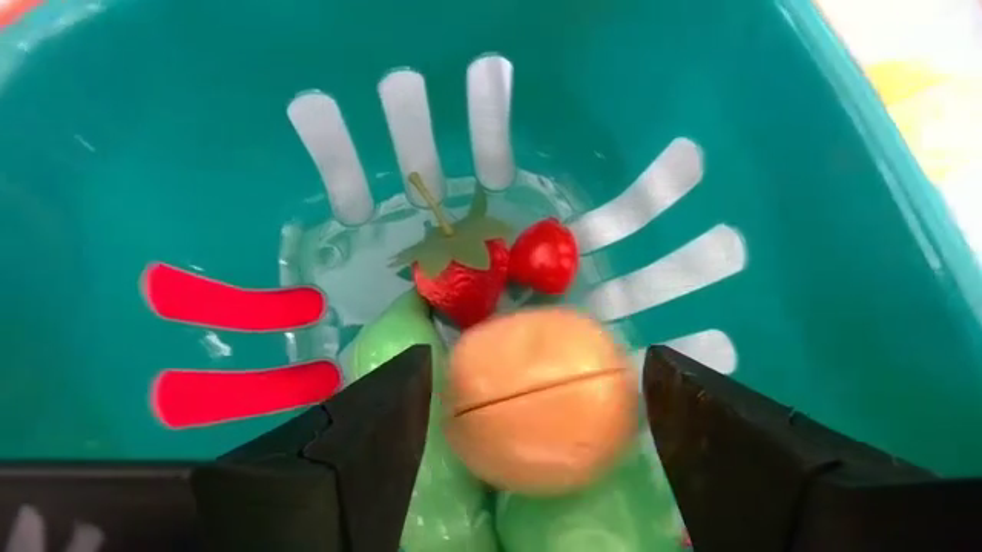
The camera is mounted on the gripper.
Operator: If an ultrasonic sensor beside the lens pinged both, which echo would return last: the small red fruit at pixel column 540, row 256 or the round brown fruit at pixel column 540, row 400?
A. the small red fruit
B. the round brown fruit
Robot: A. the small red fruit
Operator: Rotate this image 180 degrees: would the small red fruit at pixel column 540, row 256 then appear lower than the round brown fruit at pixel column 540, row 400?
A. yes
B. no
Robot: A. yes
